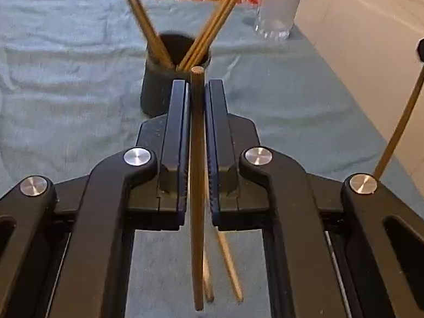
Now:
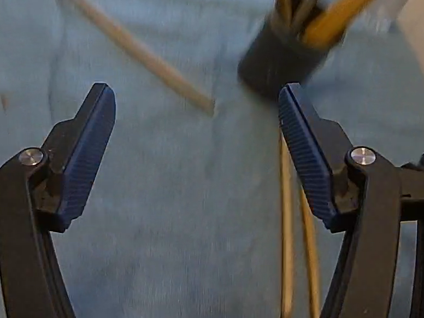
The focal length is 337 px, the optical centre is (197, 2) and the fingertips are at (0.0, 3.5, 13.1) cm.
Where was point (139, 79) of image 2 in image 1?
[63, 125]
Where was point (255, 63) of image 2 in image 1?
[149, 96]
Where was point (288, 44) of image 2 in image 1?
[170, 75]
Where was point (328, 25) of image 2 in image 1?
[196, 52]
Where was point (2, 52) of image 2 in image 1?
out of view
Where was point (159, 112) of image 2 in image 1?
[80, 147]
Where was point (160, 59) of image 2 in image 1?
[78, 107]
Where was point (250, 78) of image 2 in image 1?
[148, 110]
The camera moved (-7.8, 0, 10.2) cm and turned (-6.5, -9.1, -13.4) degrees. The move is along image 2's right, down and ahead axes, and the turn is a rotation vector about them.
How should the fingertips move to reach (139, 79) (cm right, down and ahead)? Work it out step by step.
Same point in image 1: (63, 125)
Lens distortion: too large to triangulate
Depth by eye: about 32.7 cm
Right of the camera: about -5.8 cm
Down from the camera: about 7.6 cm
From the fingertips = (right, down, depth) - fingertips = (-5.8, 7.6, 32.7) - (0.0, 3.5, 13.1) = (-5.8, 4.1, 19.6) cm
Is that point where the fingertips would close? no
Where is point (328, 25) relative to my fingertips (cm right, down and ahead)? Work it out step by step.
Same point in image 1: (196, 52)
Lens distortion: too large to triangulate
Depth by eye: about 33.2 cm
Right of the camera: about 13.6 cm
Down from the camera: about 2.3 cm
From the fingertips = (right, down, depth) - fingertips = (13.6, 2.3, 33.2) - (0.0, 3.5, 13.1) = (13.6, -1.2, 20.1) cm
Is that point where the fingertips would close? no
